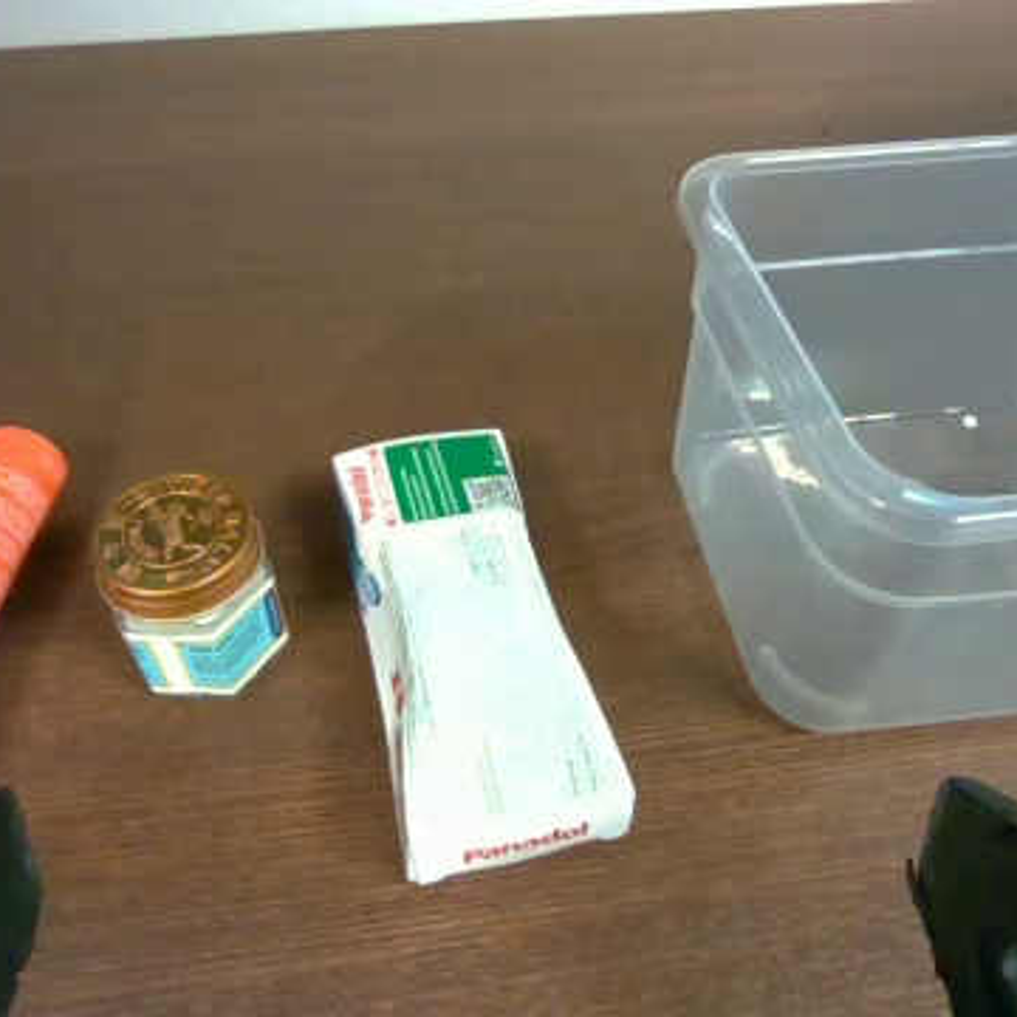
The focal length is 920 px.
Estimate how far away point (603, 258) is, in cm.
39.2
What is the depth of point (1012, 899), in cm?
7.9
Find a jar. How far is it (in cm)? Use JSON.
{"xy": [185, 577], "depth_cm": 21.5}
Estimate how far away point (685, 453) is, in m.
0.291
